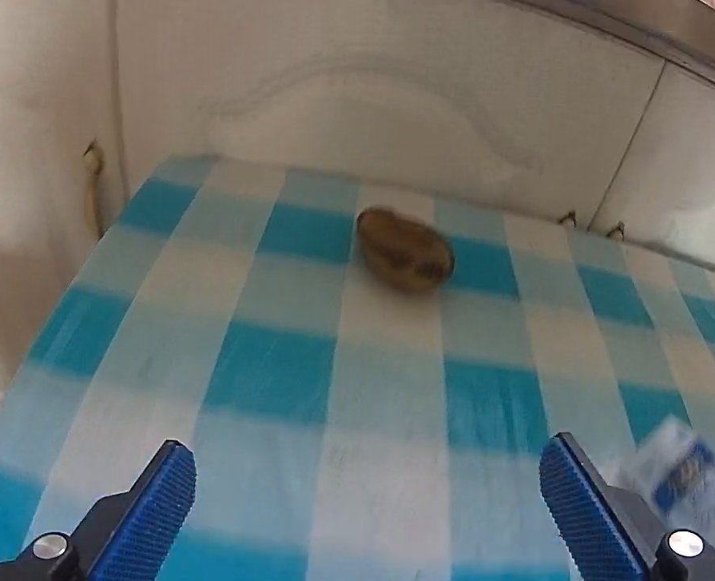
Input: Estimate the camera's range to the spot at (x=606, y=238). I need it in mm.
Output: 381 millimeters.
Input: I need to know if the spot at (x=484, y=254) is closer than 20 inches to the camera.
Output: Yes.
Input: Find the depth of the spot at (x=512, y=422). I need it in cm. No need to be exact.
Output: 23 centimeters.
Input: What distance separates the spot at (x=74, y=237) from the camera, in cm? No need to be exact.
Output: 42 centimeters.
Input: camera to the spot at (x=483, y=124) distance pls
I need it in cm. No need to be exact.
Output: 34 centimeters.
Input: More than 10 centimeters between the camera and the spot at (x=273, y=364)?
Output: Yes.
